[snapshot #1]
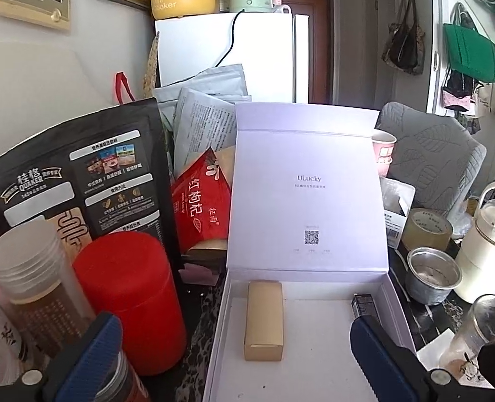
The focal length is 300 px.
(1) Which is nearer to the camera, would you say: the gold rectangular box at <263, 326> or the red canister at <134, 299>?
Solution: red canister
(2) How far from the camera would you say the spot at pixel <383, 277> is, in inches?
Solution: 14.5
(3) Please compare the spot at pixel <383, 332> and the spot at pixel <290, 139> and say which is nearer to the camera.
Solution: spot at pixel <383, 332>
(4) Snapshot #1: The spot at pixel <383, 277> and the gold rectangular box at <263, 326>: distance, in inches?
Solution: 7.2
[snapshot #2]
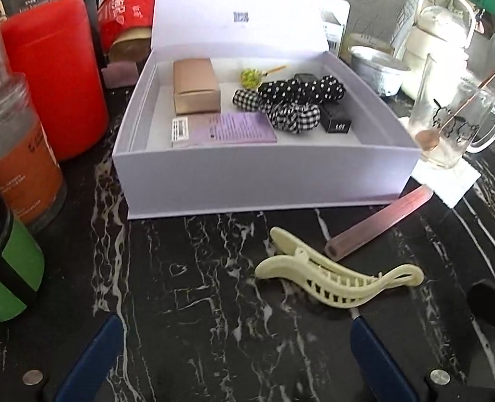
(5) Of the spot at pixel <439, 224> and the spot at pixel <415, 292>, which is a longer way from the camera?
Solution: spot at pixel <439, 224>
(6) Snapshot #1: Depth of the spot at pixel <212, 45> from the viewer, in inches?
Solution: 34.2
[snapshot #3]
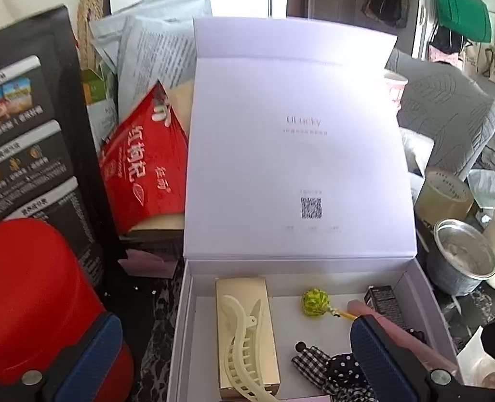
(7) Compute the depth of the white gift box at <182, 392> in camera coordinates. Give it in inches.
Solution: 7.1
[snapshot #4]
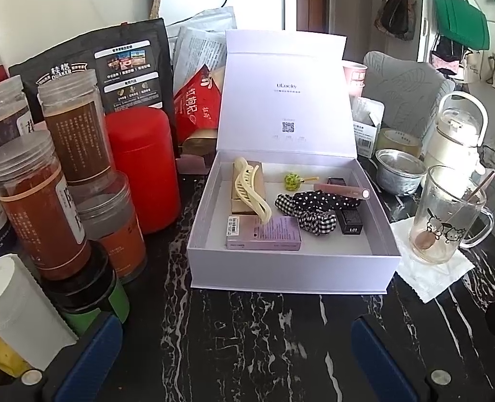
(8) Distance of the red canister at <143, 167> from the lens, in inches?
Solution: 12.9
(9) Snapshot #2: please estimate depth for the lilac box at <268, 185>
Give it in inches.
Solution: 8.0
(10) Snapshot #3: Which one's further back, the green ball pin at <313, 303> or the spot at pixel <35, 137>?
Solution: green ball pin at <313, 303>
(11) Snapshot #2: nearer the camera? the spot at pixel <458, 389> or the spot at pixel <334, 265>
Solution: spot at pixel <458, 389>
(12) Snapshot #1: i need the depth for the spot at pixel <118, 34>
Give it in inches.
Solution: 27.8
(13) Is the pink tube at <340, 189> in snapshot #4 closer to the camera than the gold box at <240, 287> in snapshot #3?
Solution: No
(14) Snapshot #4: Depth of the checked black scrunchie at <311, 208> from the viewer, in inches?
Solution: 15.0
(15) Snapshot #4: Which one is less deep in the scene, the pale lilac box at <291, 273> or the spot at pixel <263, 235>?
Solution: pale lilac box at <291, 273>
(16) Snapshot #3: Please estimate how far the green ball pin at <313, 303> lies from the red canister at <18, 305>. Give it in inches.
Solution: 9.1
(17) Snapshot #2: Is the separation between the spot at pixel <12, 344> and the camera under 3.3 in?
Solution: No
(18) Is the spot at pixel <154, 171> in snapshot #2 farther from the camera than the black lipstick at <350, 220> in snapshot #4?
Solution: No
